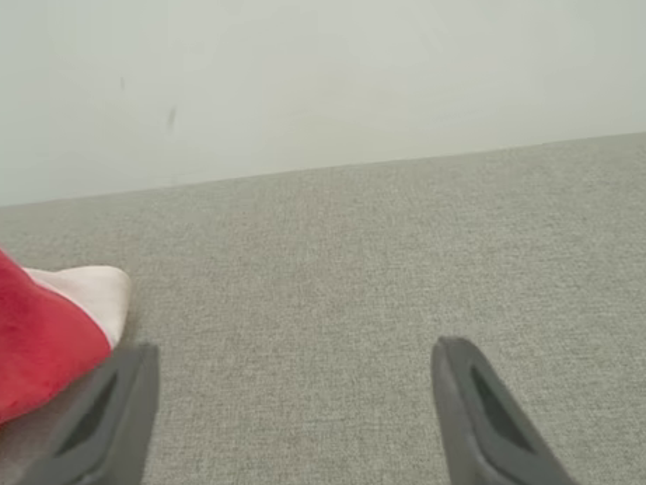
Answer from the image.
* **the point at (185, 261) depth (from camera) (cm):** 34.8
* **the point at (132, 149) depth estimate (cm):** 62.6
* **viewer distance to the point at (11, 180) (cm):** 63.9
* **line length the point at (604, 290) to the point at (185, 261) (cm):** 19.7
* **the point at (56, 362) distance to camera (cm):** 23.1
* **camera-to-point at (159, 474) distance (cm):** 22.2
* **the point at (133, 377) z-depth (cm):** 9.9
